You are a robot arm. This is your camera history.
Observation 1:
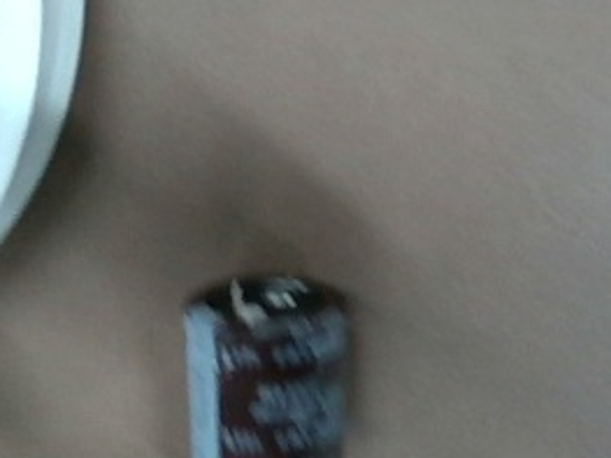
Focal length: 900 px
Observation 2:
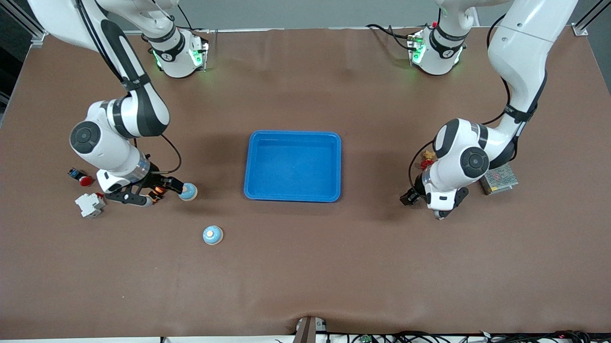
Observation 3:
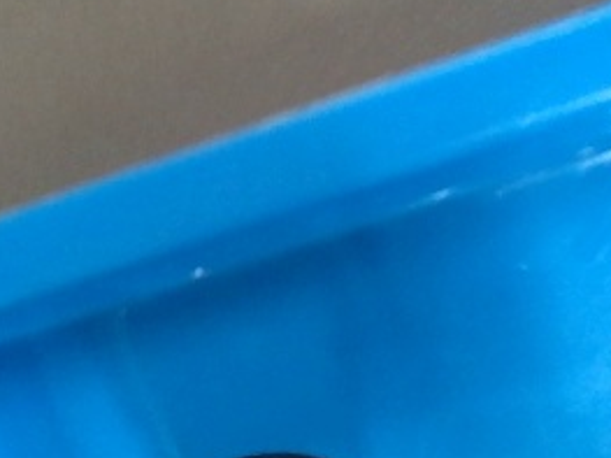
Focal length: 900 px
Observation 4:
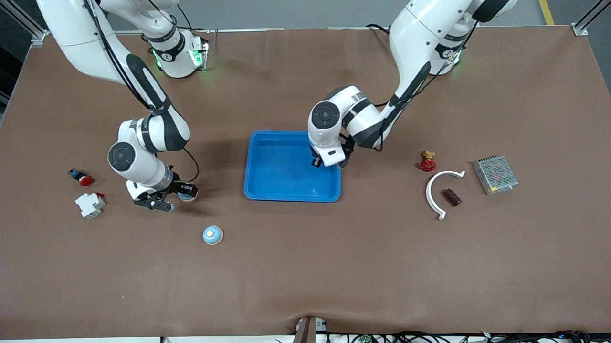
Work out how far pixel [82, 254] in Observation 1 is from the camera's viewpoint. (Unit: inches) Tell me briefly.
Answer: The depth is 7.0 in.
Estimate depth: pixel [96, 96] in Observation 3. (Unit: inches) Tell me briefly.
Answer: Somewhere near 6.8 in.
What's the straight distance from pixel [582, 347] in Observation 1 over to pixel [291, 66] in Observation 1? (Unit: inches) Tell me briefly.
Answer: I'd say 3.2 in.
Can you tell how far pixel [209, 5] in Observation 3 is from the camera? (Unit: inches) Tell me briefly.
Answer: It's roughly 6.5 in from the lens.
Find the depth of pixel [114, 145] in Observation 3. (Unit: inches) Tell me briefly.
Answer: Somewhere near 6.8 in.
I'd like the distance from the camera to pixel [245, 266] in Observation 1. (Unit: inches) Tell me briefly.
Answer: Roughly 7.0 in.
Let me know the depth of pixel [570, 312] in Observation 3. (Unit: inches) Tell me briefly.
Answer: The camera is 6.2 in from pixel [570, 312] in Observation 3.
